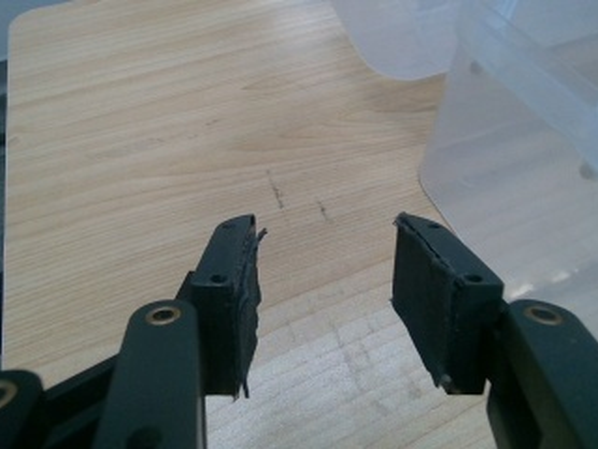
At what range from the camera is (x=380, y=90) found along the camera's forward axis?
285 mm

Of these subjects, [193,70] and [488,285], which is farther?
[193,70]

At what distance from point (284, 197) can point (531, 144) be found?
0.125 meters

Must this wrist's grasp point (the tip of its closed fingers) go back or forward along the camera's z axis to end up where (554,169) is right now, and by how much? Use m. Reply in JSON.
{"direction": "forward", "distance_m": 0.033}

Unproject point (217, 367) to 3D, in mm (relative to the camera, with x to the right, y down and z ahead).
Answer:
(-16, 28, 78)

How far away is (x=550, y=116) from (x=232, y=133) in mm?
181

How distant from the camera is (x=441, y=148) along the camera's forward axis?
0.683 ft

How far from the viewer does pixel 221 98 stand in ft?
0.928

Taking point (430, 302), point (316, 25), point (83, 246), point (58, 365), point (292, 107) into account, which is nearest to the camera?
point (430, 302)

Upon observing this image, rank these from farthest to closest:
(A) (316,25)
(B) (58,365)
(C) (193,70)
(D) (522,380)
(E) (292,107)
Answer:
(A) (316,25) → (C) (193,70) → (E) (292,107) → (B) (58,365) → (D) (522,380)

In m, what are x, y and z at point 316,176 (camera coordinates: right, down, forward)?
(0.010, -0.028, 0.241)

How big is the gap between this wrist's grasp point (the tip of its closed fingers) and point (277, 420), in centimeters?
9.2

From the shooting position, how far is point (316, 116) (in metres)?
0.271

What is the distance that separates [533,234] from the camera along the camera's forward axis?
167 mm

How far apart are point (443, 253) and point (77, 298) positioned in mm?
183

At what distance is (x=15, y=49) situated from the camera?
319 mm

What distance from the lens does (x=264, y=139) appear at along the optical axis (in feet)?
0.852

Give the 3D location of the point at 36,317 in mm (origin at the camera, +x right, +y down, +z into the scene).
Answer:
(-128, 45, 192)

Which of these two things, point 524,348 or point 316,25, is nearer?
point 524,348

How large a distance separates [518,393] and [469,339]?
0.49 inches

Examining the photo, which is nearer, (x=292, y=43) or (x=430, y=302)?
(x=430, y=302)

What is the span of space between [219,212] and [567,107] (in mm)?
165

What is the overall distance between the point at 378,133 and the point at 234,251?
0.197m

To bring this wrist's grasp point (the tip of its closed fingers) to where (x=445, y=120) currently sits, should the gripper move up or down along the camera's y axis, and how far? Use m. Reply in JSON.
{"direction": "up", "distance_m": 0.057}

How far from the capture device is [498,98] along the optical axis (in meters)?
0.161

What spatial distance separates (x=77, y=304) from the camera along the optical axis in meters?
0.197

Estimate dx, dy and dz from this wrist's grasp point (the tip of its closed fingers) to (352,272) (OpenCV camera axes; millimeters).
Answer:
(21, 17, 92)
